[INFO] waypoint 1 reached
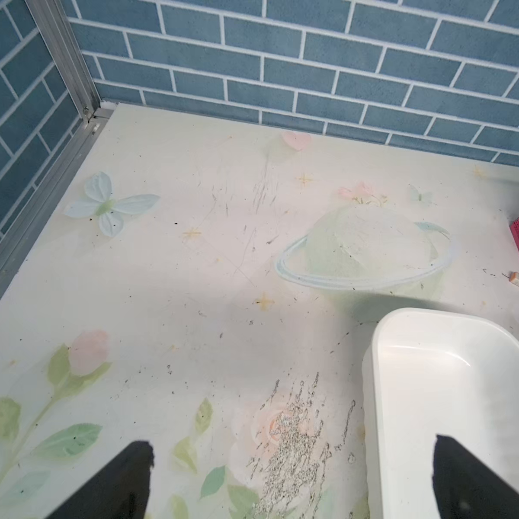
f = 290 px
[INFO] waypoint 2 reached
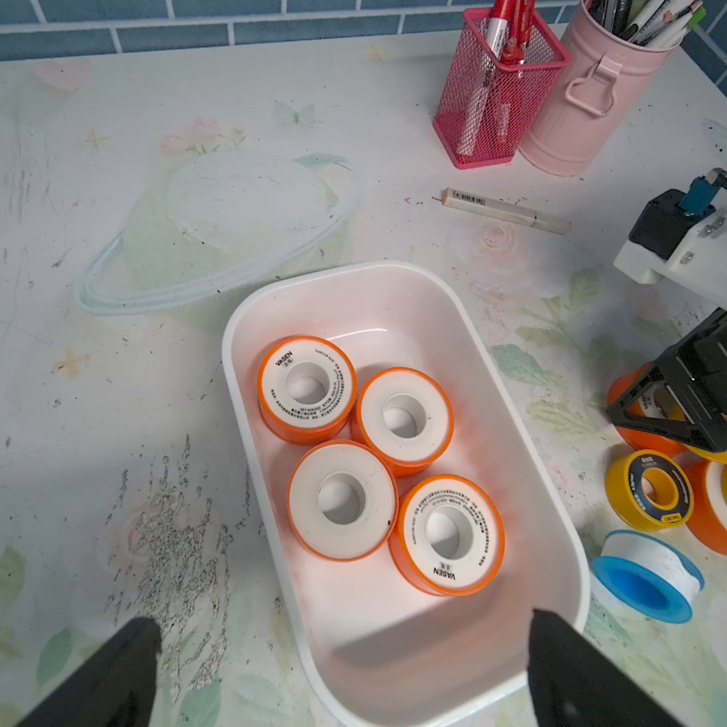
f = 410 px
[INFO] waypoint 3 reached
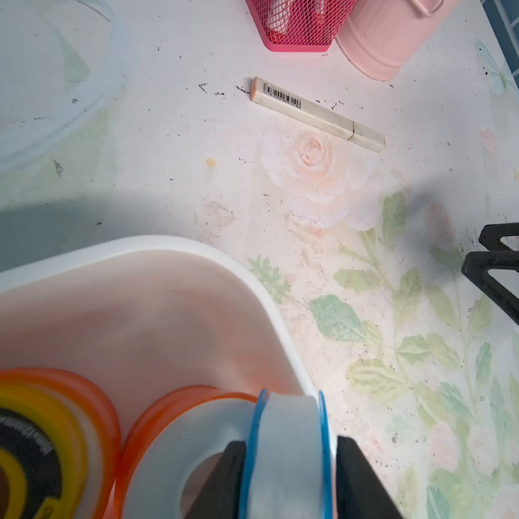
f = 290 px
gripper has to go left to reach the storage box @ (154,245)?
yes
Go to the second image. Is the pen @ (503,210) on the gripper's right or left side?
right
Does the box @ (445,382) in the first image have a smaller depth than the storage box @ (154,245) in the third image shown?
no
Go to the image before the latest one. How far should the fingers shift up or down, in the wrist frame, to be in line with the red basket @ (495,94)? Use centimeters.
up 14.4 centimetres
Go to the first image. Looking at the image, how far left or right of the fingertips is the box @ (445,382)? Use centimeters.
right 17.9 centimetres
